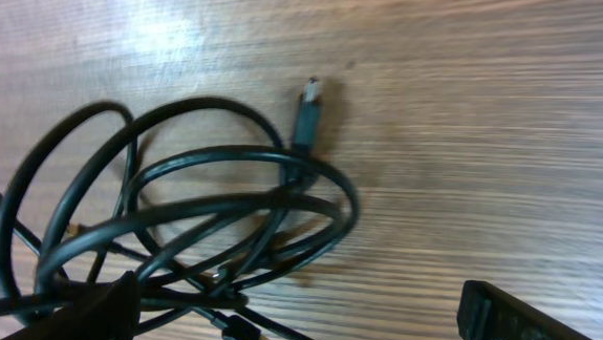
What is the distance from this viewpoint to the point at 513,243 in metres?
0.172

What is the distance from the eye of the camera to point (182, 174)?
0.215 m

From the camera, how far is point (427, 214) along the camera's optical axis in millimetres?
180

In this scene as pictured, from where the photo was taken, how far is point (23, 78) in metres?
0.227

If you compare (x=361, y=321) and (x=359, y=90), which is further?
(x=361, y=321)

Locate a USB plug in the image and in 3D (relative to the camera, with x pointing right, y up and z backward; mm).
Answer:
(243, 339), at (-32, -94, -188)

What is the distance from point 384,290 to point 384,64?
12.7 centimetres

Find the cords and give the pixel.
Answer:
(182,226)

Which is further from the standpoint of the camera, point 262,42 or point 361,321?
point 361,321

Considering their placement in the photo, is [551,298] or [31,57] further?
[31,57]

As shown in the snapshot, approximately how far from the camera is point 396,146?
0.174 meters

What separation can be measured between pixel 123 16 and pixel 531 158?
9.04 inches

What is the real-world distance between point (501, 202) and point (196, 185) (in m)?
0.172

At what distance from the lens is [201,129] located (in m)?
0.202

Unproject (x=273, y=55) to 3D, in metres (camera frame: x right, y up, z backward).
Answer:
(-0.015, 0.060, -0.178)

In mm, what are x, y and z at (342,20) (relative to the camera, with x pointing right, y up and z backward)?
(20, 72, -164)

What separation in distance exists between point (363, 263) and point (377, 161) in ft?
0.206

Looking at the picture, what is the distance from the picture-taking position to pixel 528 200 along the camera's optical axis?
16.4 cm

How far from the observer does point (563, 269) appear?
16.9cm
